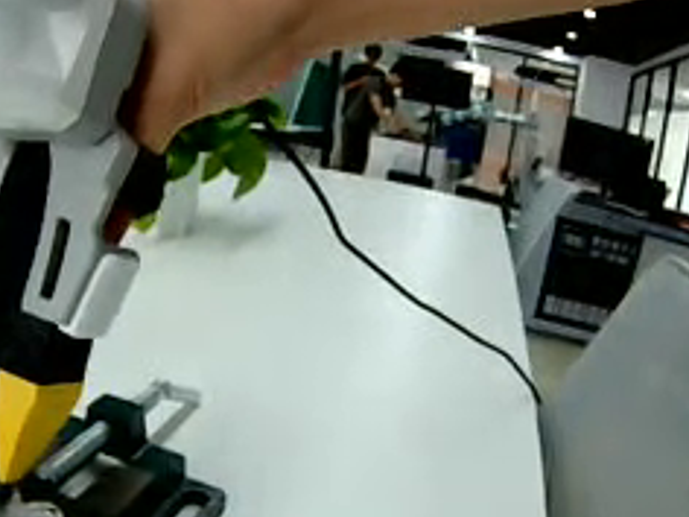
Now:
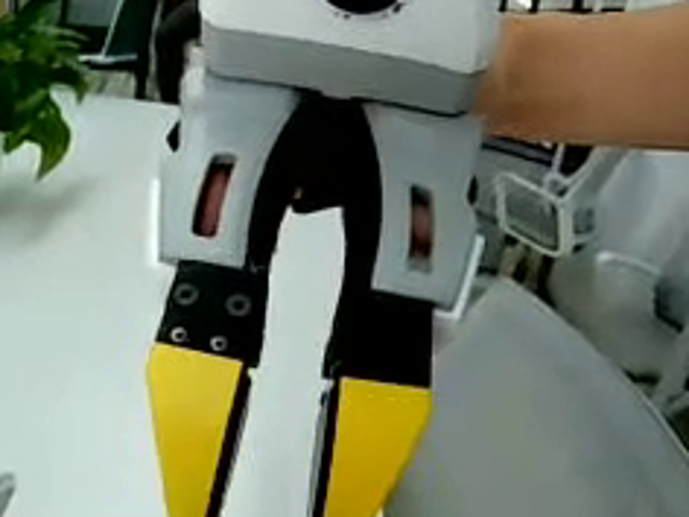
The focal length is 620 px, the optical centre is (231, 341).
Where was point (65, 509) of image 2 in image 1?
[246, 424]
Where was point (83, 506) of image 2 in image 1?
[262, 425]
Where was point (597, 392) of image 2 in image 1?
out of view
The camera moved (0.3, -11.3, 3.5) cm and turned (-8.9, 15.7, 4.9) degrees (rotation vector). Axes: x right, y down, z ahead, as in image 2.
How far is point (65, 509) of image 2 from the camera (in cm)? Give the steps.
Match in image 1: (246, 424)
Lens distortion: too large to triangulate
Depth ~ 37.8 cm
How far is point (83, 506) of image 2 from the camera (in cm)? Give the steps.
Match in image 1: (262, 425)
Lens distortion: too large to triangulate
Depth ~ 38.4 cm
